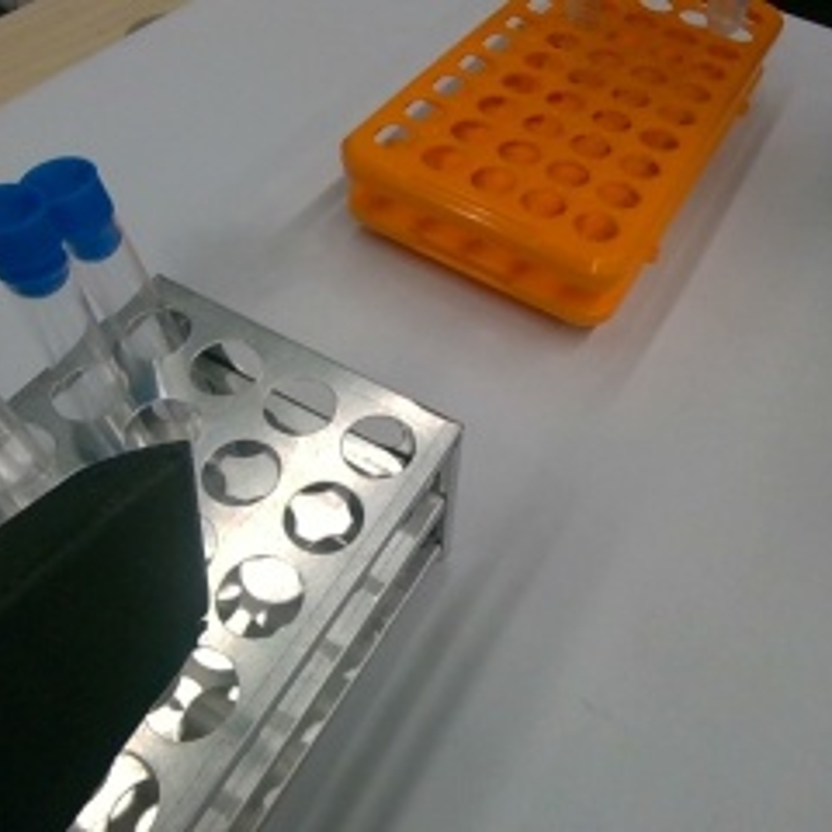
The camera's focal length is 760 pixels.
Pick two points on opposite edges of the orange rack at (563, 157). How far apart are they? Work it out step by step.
Real size: about 12.7 cm
Edge pixels: (451, 46), (687, 191)
Size in pixels = sqrt((687 - 451)^2 + (191 - 46)^2) = 277 px
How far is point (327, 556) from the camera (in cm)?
17.1
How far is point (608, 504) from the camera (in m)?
0.273
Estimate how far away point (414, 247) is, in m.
0.317
